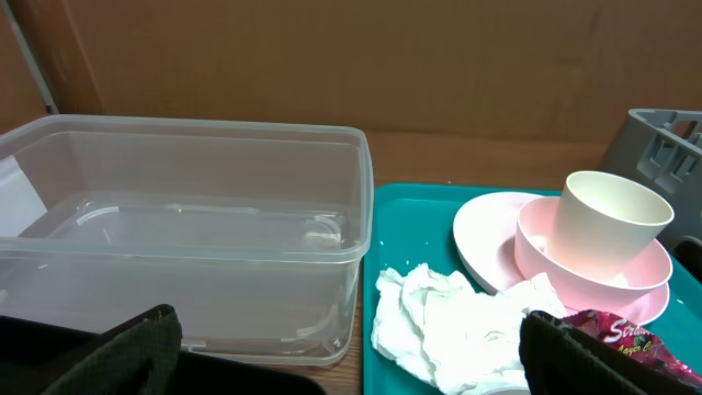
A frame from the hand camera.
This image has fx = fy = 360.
Q: Tool tip moves 60 centimetres along its heading. Still short of the teal tray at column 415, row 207 afterwards? True or false?
A: False
Q: What's the horizontal offset of the teal tray from the tool tip in this view in cm? Roughly is fine. Spell it out.
A: Right by seven centimetres
